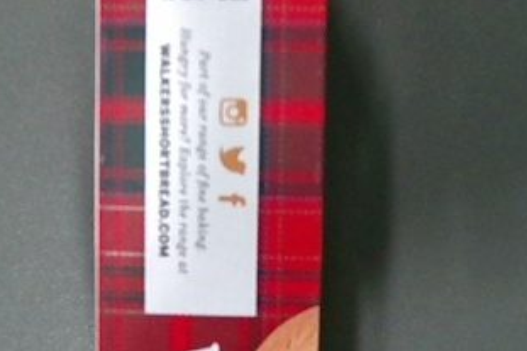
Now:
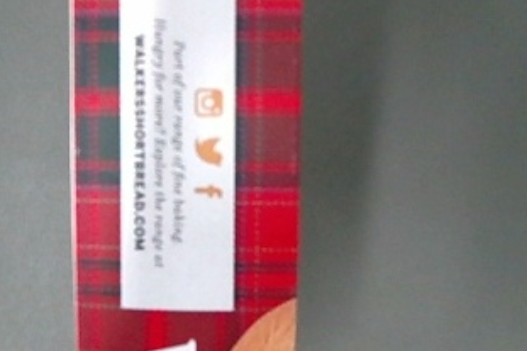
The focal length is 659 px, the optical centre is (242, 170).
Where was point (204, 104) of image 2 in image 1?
moved
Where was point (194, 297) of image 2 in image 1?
moved
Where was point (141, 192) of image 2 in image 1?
moved
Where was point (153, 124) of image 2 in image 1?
moved
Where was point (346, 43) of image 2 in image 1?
hidden
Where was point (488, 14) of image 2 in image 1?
[477, 89]
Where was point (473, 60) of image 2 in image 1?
[460, 184]
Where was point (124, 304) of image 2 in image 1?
moved
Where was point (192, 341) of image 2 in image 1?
moved
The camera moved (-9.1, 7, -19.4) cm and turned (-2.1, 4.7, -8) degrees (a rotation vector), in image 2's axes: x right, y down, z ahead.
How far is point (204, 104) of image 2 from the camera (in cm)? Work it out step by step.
Same point in image 1: it moved, so can't triangulate
Depth by eye ≈ 11.1 cm
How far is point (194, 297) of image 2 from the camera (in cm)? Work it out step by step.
Same point in image 1: it moved, so can't triangulate
Depth by eye ≈ 11.4 cm
